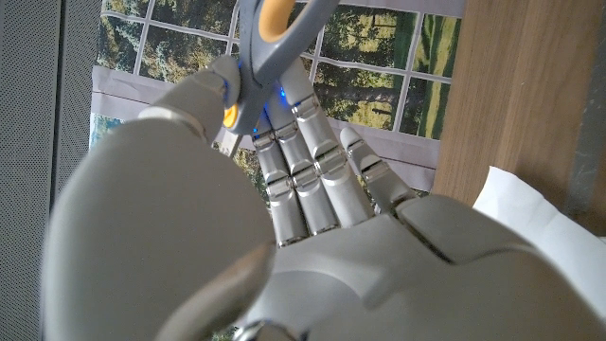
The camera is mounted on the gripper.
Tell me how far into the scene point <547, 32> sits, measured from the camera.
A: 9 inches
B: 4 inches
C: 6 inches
A
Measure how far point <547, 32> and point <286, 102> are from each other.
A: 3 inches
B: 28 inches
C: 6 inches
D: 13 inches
D
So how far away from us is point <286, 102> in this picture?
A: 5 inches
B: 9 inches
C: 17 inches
A
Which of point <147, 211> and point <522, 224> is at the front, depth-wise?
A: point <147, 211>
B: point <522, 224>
A
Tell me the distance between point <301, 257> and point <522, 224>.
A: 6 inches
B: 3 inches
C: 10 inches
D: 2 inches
C
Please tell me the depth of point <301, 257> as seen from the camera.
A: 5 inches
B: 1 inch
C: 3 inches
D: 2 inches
C
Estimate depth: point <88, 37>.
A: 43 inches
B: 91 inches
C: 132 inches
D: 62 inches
A
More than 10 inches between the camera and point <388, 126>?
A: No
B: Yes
B
